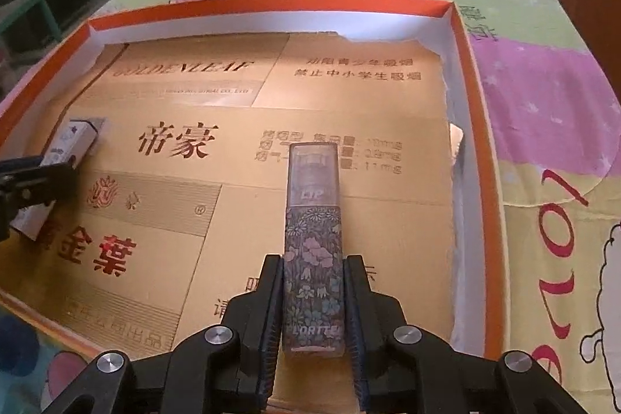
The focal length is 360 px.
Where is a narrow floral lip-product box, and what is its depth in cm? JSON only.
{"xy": [313, 240], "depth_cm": 12.1}
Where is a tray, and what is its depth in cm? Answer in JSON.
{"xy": [469, 101], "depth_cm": 15.8}
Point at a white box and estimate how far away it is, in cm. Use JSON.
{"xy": [70, 141], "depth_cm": 17.3}
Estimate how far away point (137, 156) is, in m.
0.177
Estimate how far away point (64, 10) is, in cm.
198.6
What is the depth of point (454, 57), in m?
0.189
